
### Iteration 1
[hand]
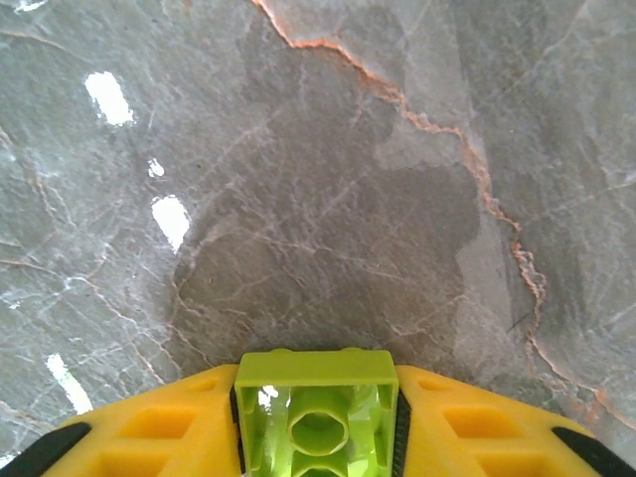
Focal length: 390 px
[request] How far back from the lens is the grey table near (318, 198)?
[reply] approx. 7.6 cm

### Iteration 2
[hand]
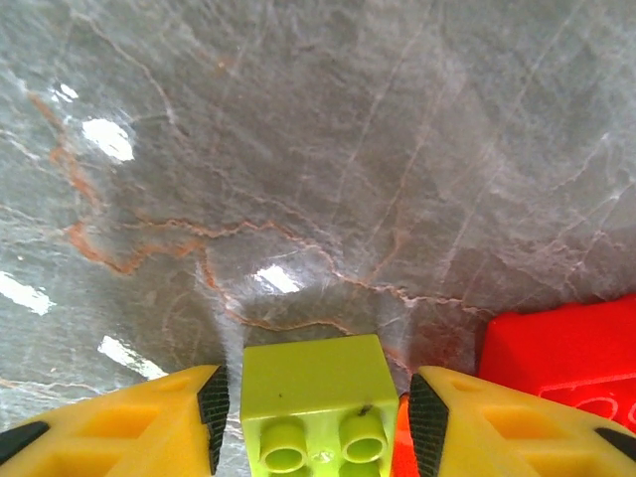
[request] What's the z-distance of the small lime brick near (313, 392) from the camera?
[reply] approx. 7.8 cm
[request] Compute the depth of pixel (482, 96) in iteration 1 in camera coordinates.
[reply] approx. 6.9 cm
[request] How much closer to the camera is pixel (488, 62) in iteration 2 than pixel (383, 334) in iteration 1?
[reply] 2.3 cm
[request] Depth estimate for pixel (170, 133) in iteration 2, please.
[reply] approx. 6.5 cm
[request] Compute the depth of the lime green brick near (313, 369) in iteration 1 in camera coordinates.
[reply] approx. 7.9 cm
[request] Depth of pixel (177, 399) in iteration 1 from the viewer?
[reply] approx. 7.1 cm
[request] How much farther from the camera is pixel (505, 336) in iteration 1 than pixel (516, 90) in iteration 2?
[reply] 2.0 cm
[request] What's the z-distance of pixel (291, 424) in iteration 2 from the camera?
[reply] approx. 7.5 cm
